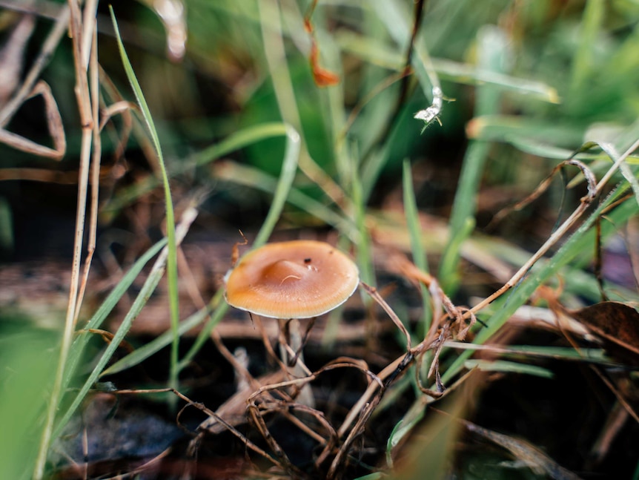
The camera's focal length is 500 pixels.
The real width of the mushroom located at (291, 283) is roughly 34 mm.
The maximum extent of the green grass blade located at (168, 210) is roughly 99 mm.
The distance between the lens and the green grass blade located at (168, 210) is 122 mm.
